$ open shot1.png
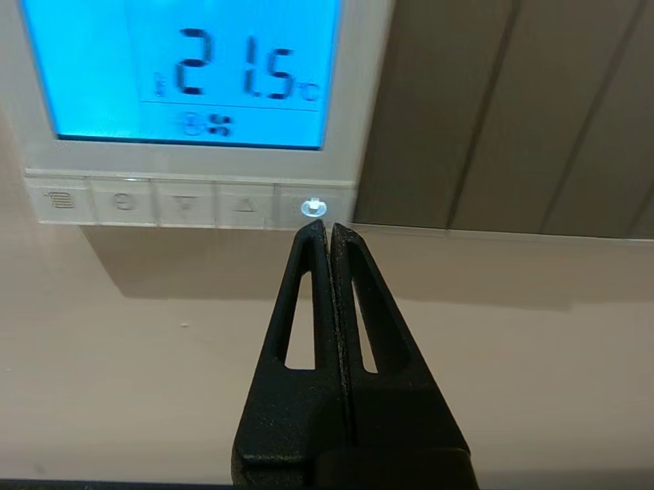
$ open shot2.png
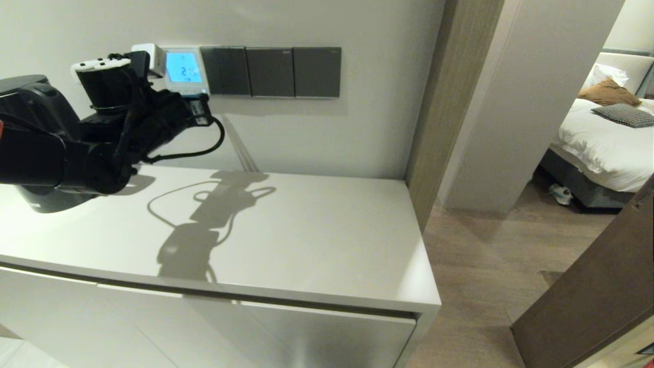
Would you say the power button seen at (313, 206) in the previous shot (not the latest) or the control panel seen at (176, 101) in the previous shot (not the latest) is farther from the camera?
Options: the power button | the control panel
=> the power button
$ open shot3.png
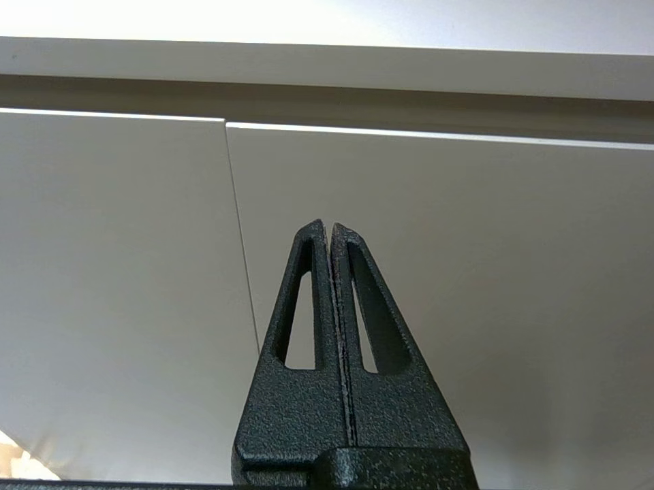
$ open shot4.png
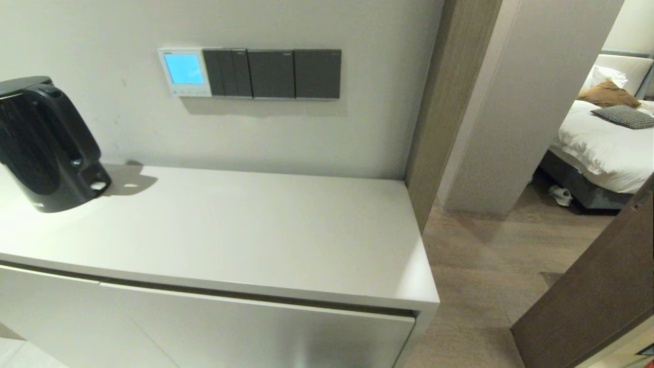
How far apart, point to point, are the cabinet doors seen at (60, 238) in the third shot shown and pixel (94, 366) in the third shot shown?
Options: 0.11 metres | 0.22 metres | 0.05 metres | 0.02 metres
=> 0.22 metres
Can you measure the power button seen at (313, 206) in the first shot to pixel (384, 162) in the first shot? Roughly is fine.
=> 0.02 metres
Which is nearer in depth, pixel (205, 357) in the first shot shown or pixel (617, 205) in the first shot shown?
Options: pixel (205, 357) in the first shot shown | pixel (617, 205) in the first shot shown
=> pixel (617, 205) in the first shot shown
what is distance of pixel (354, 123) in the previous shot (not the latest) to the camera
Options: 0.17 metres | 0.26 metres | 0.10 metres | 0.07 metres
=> 0.26 metres
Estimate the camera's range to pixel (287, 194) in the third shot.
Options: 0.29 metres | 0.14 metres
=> 0.29 metres
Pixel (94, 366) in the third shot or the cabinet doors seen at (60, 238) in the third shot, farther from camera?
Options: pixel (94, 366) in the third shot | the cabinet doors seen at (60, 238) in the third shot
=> pixel (94, 366) in the third shot
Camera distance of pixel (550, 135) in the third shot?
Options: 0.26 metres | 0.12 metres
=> 0.26 metres
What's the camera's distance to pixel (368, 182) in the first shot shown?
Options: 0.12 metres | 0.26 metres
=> 0.12 metres
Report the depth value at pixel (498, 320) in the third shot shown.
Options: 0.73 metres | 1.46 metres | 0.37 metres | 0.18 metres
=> 0.37 metres
